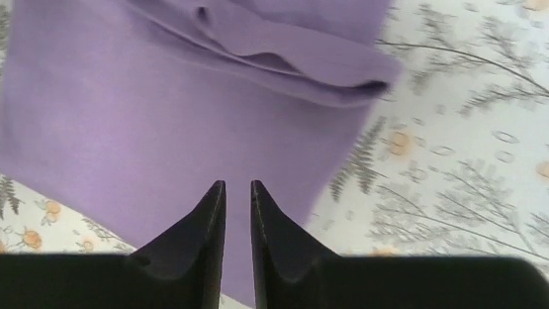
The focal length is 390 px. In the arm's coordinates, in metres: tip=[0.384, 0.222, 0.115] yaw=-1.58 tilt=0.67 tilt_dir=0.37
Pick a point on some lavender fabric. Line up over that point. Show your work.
Lavender fabric: at (191, 50)
Spot straight below the gripper: (284, 132)
Error right in the picture: about -0.054 m
Error up in the picture: about 0.049 m
Picture right, in the arm's axes = (cos(yaw), sin(yaw)) = (cos(-1.58), sin(-1.58)) = (-0.009, -1.000)
Picture up, in the arm's axes = (-sin(yaw), cos(yaw)) = (1.000, -0.009)
Move = error right * picture right + error up * picture up = -0.054 * (-0.009, -1.000) + 0.049 * (1.000, -0.009) = (0.049, 0.054) m
Goal = tip + move = (0.384, 0.222) + (0.049, 0.054) = (0.433, 0.276) m
Length of the move = sqrt(0.049^2 + 0.054^2) = 0.073 m
Lined up already (within 0.02 m)? 0.073 >= 0.02, so no
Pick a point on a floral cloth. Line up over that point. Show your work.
Floral cloth: at (450, 171)
Spot straight below the gripper: (284, 132)
Error right in the picture: about 0.096 m
Error up in the picture: about -0.018 m
Picture right, in the arm's axes = (cos(yaw), sin(yaw)) = (cos(-1.58), sin(-1.58)) = (-0.009, -1.000)
Picture up, in the arm's axes = (-sin(yaw), cos(yaw)) = (1.000, -0.009)
Move = error right * picture right + error up * picture up = 0.096 * (-0.009, -1.000) + (-0.018) * (1.000, -0.009) = (-0.019, -0.096) m
Goal = tip + move = (0.384, 0.222) + (-0.019, -0.096) = (0.365, 0.126) m
Length of the move = sqrt((-0.019)^2 + (-0.096)^2) = 0.098 m
Lined up already (within 0.02 m)? 0.098 >= 0.02, so no
